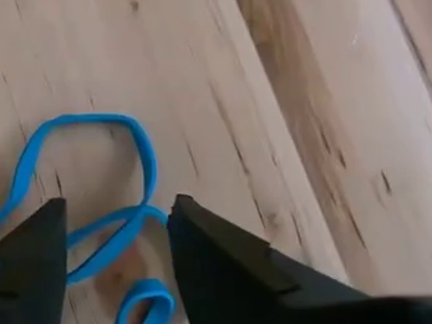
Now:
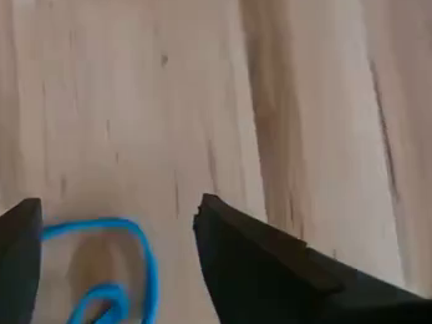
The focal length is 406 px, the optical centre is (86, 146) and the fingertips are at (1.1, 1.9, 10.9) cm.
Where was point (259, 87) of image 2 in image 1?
[250, 6]
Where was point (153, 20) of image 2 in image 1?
out of view
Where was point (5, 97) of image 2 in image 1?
out of view
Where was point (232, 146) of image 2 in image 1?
[237, 80]
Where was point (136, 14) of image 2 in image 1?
out of view
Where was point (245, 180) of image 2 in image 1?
[261, 111]
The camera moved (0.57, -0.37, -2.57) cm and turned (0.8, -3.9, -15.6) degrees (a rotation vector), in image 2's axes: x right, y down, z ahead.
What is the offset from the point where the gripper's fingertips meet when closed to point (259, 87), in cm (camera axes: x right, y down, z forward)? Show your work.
In image 1: (250, 6)
Lens distortion: small
With the camera's turn undone = (250, 6) rotated by (-0.8, 3.9, 15.6) degrees = (314, 62)
Disparity in x = 314 - 259 = 55 px
Pixels from centre = 314 - 86 = 228 px
Depth = (focal length × move right - pixels from centre × move ahead) / disparity = (406 × 0.57 - 228 × (-2.57)) / 55 = (231.42 - (-585.96)) / 55 = 817.38 / 55 = 14.9 cm
Right of the camera = (x - centre x) × depth / focal length = (259 - 86) × 14.9 / 406 = 6.3 cm
Down from the camera = (y - centre y) × depth / focal length = (87 - 146) × 14.9 / 406 = -2.2 cm
Offset = (right, down, depth) - fingertips = (6.3, -2.2, 14.9) - (1.1, 1.9, 10.9) = (5.2, -4.1, 4.0) cm
Between the fingers? no
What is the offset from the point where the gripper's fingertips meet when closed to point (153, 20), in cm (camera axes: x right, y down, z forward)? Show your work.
In image 1: out of view, so can't triangulate
Depth by eye ≈ 15.7 cm
Right of the camera = (x - centre x) × depth / focal length = (153 - 86) × 15.7 / 406 = 2.6 cm
Down from the camera = (y - centre y) × depth / focal length = (20 - 146) × 15.7 / 406 = -4.9 cm
Offset = (right, down, depth) - fingertips = (2.6, -4.9, 15.7) - (1.1, 1.9, 10.9) = (1.5, -6.8, 4.8) cm
Between the fingers? no
